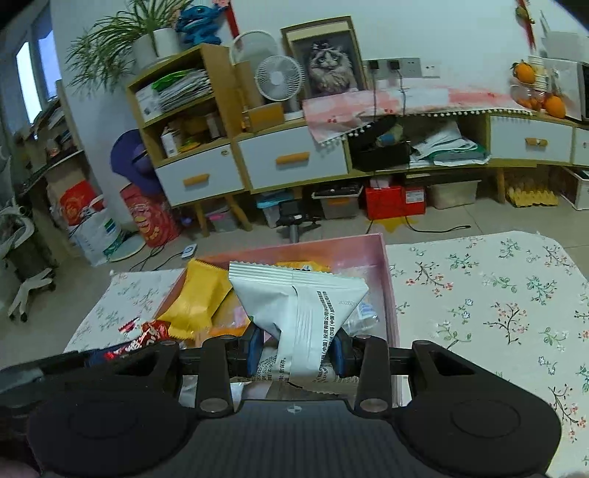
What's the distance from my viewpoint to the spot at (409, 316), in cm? 25.2 centimetres
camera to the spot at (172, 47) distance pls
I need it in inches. 30.2 inches
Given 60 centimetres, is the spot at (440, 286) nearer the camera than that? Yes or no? yes
